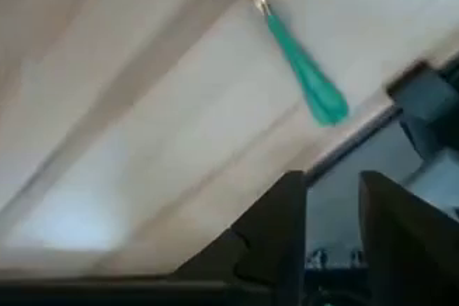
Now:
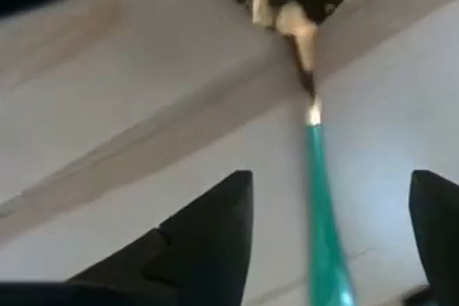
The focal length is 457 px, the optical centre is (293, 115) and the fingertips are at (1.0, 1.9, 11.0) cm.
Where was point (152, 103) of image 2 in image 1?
[135, 40]
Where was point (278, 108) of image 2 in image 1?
[233, 6]
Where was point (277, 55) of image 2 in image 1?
out of view
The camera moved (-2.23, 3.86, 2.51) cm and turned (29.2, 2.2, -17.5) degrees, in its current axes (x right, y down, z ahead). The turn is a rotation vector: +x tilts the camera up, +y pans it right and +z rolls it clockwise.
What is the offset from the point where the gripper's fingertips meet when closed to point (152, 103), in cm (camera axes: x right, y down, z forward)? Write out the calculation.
Same point in image 1: (135, 40)
Lens distortion: small
Corrected for the turn = (135, 40) rotated by (-29.2, -2.2, 17.5) degrees = (106, 226)
Shift in y = 226 - 103 = 123 px
Pixels from centre = 226 - 115 = 111 px
Depth = (focal length * move down - pixels from centre * move ahead) / shift = (457 * 3.86 - 111 * 2.51) / 123 = (1764.02 - 278.61) / 123 = 1485.41 / 123 = 12.1 cm
Right of the camera = (x - centre x) * depth / focal length = (152 - 293) * 12.1 / 457 = -3.7 cm
Down from the camera = (y - centre y) * depth / focal length = (103 - 115) * 12.1 / 457 = -0.3 cm
Offset = (right, down, depth) - fingertips = (-3.7, -0.3, 12.1) - (1.0, 1.9, 11.0) = (-4.7, -2.2, 1.1) cm
Between the fingers? no
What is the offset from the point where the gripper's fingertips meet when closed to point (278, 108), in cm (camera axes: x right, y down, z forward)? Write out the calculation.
Same point in image 1: (233, 6)
Lens distortion: small
Corrected for the turn = (233, 6) rotated by (-29.2, -2.2, 17.5) degrees = (215, 224)
Shift in y = 224 - 108 = 116 px
Pixels from centre = 224 - 115 = 109 px
Depth = (focal length * move down - pixels from centre * move ahead) / shift = (457 * 3.86 - 109 * 2.51) / 116 = (1764.02 - 273.59) / 116 = 1490.43 / 116 = 12.8 cm
Right of the camera = (x - centre x) * depth / focal length = (278 - 293) * 12.8 / 457 = -0.4 cm
Down from the camera = (y - centre y) * depth / focal length = (108 - 115) * 12.8 / 457 = -0.2 cm
Offset = (right, down, depth) - fingertips = (-0.4, -0.2, 12.8) - (1.0, 1.9, 11.0) = (-1.4, -2.1, 1.8) cm
Between the fingers? no
